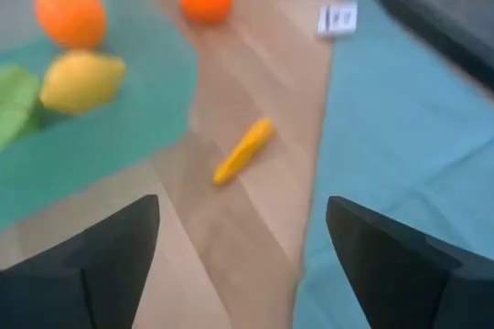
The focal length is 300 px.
1. If the end effector should aim straight at the orange located at (71, 18), what in-plane move is needed? No need to be exact.
Jog 13 cm left and 8 cm up.
2. Compute the depth of the orange located at (71, 18) in camera coordinates. No need to be exact.
Around 23 cm.
